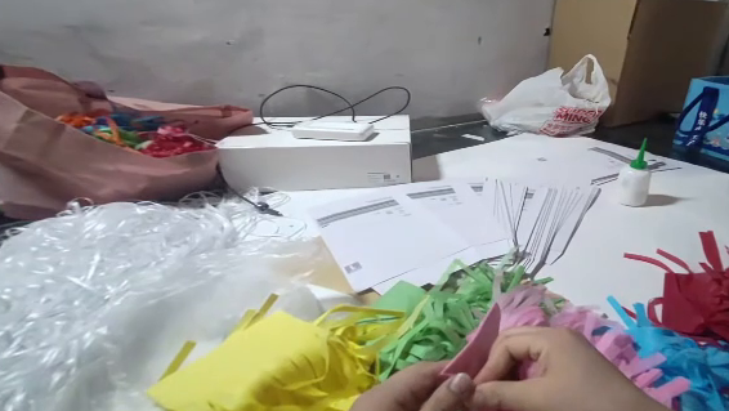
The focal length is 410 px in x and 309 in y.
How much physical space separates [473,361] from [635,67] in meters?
1.183

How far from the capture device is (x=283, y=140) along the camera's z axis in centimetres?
83.5

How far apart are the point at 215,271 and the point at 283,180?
403 mm

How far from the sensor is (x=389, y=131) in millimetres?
831

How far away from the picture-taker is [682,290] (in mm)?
459

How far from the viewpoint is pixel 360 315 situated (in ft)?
1.611

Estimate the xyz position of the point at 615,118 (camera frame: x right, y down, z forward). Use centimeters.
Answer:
(81.1, -36.7, 114.4)

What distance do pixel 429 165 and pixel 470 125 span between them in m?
0.373

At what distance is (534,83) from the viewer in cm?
101.9

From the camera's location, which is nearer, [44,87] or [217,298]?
[217,298]

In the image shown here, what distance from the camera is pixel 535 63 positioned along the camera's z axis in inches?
46.76

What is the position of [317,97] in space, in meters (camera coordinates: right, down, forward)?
(-0.115, -0.362, 1.059)

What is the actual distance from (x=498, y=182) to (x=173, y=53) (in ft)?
2.453

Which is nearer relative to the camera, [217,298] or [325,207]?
[217,298]

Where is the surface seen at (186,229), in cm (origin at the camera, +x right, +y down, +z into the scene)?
(-23.8, 3.6, 70.1)

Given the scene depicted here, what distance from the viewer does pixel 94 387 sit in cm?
45.8

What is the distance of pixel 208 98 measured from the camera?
988 mm

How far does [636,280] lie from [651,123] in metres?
1.147

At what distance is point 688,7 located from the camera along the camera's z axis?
35.44 inches

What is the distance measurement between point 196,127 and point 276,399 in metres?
0.649
